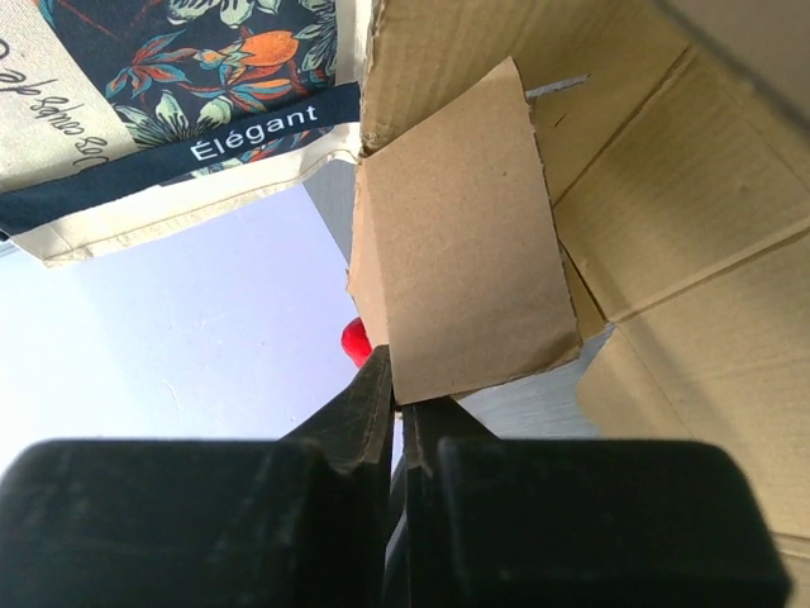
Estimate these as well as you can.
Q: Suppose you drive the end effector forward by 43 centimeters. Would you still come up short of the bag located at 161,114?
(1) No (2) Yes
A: (1) No
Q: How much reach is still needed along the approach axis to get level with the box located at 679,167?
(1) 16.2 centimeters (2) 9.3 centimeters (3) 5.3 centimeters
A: (3) 5.3 centimeters
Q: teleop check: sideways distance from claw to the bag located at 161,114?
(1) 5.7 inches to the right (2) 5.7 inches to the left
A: (2) 5.7 inches to the left
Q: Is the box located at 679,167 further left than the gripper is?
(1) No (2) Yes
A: (1) No
